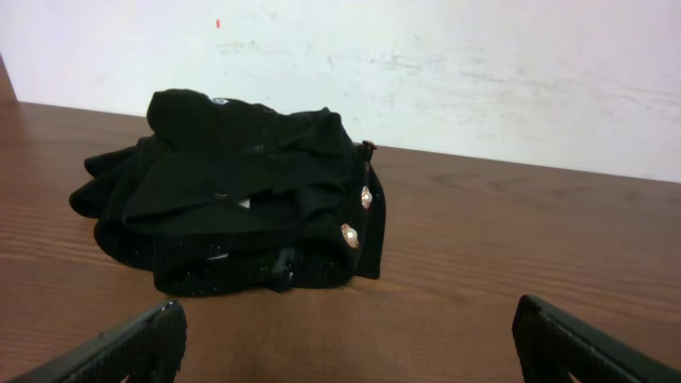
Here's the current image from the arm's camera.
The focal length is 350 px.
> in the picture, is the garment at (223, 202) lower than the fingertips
No
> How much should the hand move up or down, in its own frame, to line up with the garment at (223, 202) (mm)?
68 mm down
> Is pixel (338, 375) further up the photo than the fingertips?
No
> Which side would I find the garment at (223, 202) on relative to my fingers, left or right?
Left
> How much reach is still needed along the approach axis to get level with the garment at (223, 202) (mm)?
193 mm
